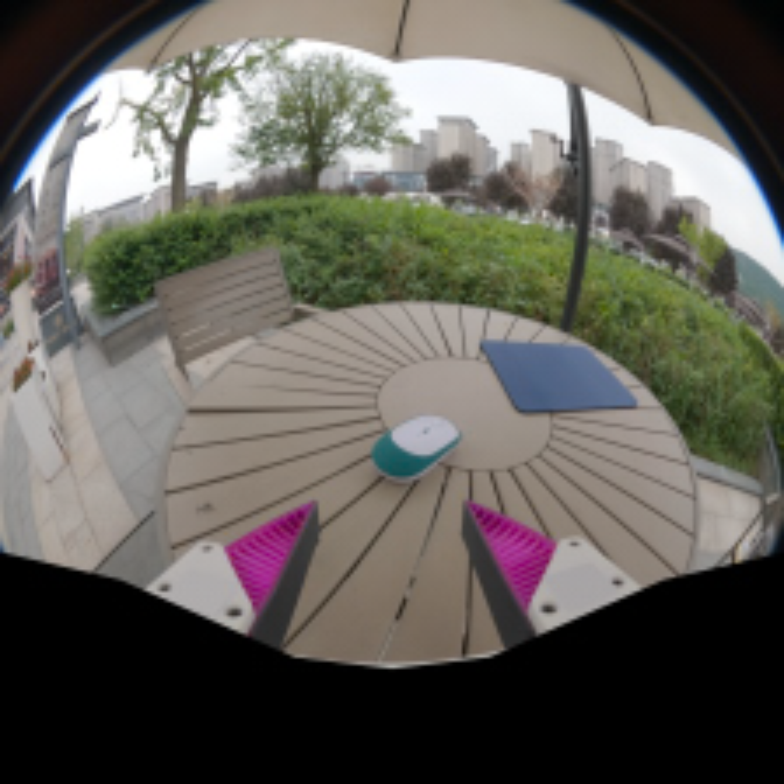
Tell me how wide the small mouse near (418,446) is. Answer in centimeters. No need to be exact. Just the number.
5

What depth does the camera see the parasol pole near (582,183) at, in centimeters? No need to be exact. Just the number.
63

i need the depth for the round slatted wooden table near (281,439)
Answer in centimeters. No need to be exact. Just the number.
33

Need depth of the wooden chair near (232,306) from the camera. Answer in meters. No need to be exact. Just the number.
0.89

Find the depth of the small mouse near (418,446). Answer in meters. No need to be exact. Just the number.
0.29

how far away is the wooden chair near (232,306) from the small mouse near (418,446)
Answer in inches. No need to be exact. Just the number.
34

